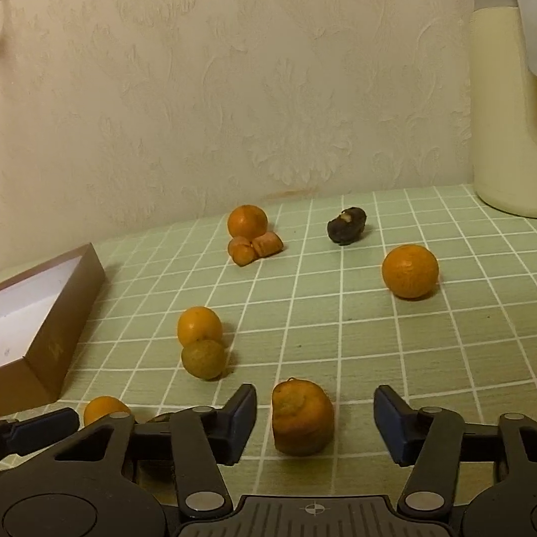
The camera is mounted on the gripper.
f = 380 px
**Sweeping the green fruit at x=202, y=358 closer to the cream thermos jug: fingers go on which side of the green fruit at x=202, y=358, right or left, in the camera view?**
left

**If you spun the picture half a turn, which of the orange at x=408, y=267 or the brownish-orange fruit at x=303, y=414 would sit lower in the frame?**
the orange

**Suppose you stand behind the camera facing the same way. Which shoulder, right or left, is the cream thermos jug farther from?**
left

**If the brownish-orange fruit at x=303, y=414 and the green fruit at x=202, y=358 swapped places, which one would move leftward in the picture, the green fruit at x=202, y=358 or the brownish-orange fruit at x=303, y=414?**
the brownish-orange fruit

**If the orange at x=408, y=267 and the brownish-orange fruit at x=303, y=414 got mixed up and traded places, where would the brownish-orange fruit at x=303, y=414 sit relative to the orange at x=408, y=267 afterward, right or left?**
right

